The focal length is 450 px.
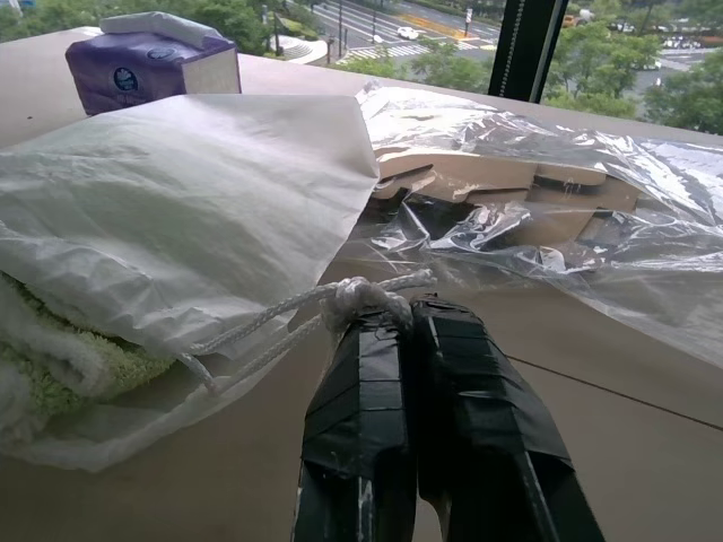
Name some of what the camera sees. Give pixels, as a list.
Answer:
- cord knot [359, 297]

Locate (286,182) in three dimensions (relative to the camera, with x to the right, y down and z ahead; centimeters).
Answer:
(-3.1, -4.0, 20.4)

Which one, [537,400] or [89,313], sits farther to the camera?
[89,313]

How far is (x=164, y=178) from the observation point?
16.1 cm

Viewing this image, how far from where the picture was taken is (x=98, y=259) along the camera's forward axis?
0.447 ft

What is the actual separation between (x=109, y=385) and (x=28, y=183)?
7.2cm

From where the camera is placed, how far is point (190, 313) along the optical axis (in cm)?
12.9

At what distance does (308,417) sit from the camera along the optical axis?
2.48 inches

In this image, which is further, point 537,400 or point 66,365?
point 66,365

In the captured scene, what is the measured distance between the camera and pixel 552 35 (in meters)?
0.69

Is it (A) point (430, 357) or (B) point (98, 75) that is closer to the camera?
(A) point (430, 357)

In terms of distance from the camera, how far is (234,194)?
171mm

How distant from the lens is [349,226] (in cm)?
19.7

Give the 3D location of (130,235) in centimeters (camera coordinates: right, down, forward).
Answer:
(-7.3, -1.2, 14.4)

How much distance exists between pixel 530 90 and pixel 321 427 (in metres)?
0.81

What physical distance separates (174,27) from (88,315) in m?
0.33

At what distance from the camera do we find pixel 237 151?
0.683 feet

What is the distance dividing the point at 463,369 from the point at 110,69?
1.294 ft
